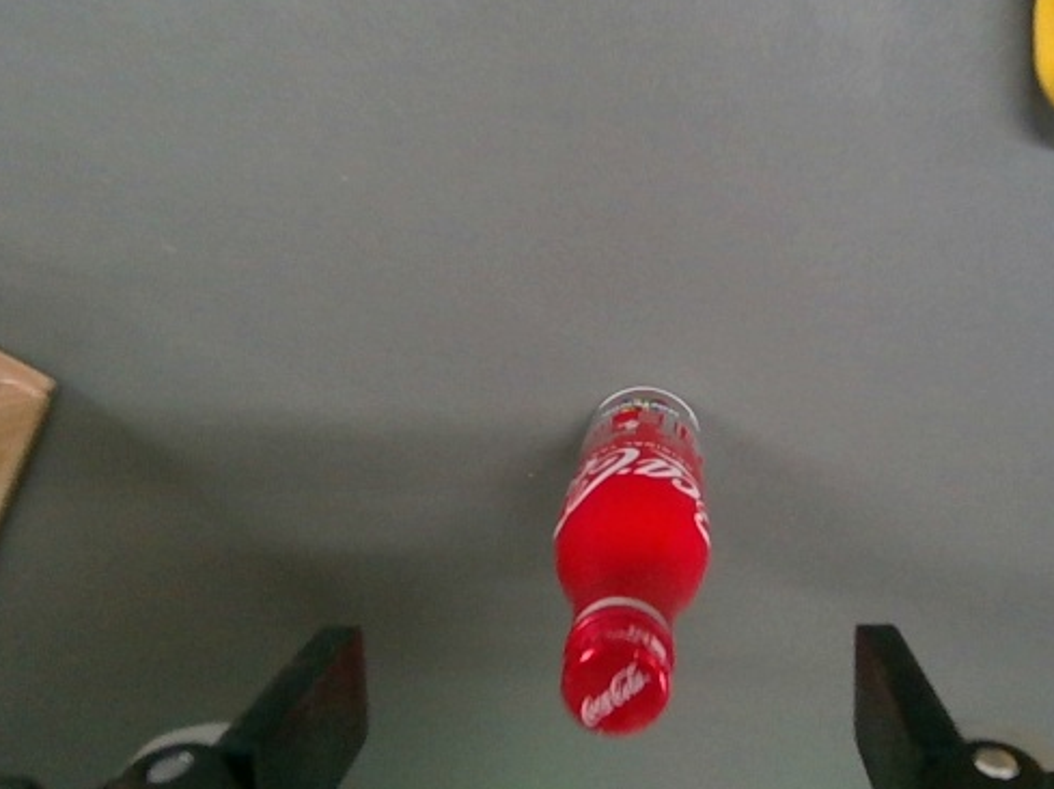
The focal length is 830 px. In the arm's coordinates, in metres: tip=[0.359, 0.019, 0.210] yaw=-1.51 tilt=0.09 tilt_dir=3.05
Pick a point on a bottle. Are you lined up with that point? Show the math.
Bottle: pixel (634, 522)
Spot straight below the gripper: (638, 370)
Error right in the picture: about 0.003 m
Error up in the picture: about -0.011 m
Picture right, in the arm's axes = (cos(yaw), sin(yaw)) = (cos(-1.51), sin(-1.51)) = (0.061, -0.998)
Picture up, in the arm's axes = (-sin(yaw), cos(yaw)) = (0.998, 0.061)
Move = error right * picture right + error up * picture up = 0.003 * (0.061, -0.998) + (-0.011) * (0.998, 0.061) = (-0.011, -0.004) m
Goal = tip + move = (0.359, 0.019) + (-0.011, -0.004) = (0.348, 0.015) m
Distance to move = sqrt((-0.011)^2 + (-0.004)^2) = 0.012 m
Lined up (within 0.02 m)? 0.012 < 0.02, so yes
